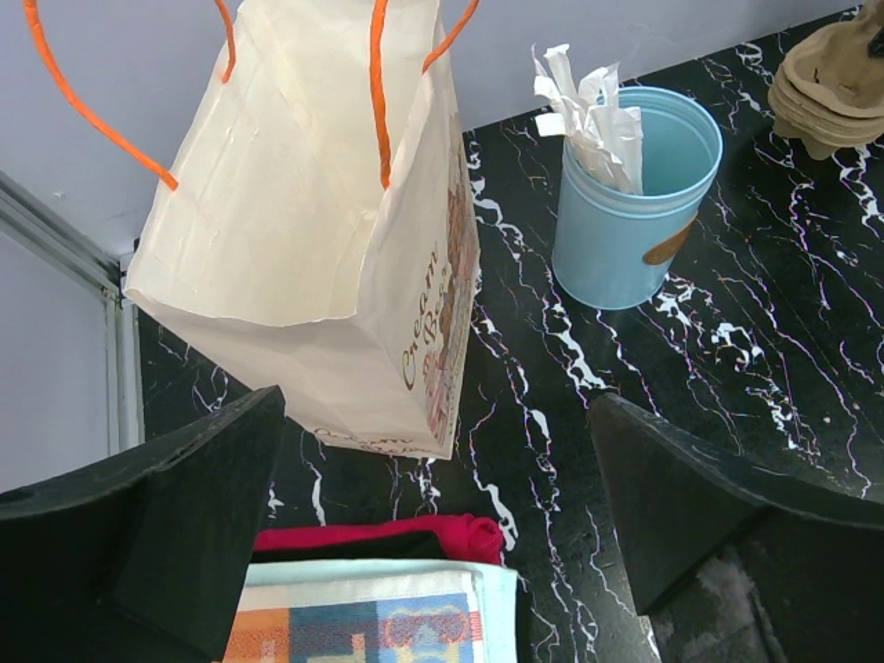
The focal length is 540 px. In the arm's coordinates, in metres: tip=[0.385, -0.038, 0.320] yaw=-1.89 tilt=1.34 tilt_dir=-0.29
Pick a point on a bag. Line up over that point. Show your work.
Bag: pixel (321, 279)
Where the gripper would land: (487, 534)
Offset right in the picture: about -0.129 m
Offset up in the picture: about 0.194 m
Picture right, in the arm's axes = (cos(yaw), sin(yaw)) = (cos(-1.89), sin(-1.89)) = (-0.314, -0.949)
Picture up, in the arm's axes = (-sin(yaw), cos(yaw)) = (0.949, -0.314)
Move = offset right * picture right + offset up * picture up = -0.129 * (-0.314, -0.949) + 0.194 * (0.949, -0.314) = (0.225, 0.062) m
Goal = tip + move = (0.385, -0.038) + (0.225, 0.062) = (0.610, 0.024) m
Length of the move = sqrt(0.225^2 + 0.062^2) = 0.233 m
Lined up before moving (within 0.02 m)? 0.233 >= 0.02, so no
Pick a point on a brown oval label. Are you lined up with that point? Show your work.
Brown oval label: pixel (665, 252)
Where the gripper would land: (487, 534)
Offset right in the picture: about 0.146 m
Offset up in the picture: about 0.198 m
Picture right, in the arm's axes = (cos(yaw), sin(yaw)) = (cos(-1.89), sin(-1.89)) = (-0.314, -0.949)
Picture up, in the arm's axes = (-sin(yaw), cos(yaw)) = (0.949, -0.314)
Move = offset right * picture right + offset up * picture up = 0.146 * (-0.314, -0.949) + 0.198 * (0.949, -0.314) = (0.142, -0.201) m
Goal = tip + move = (0.385, -0.038) + (0.142, -0.201) = (0.527, -0.239) m
Length of the move = sqrt(0.142^2 + (-0.201)^2) = 0.246 m
Lined up (within 0.02 m)? 0.246 >= 0.02, so no
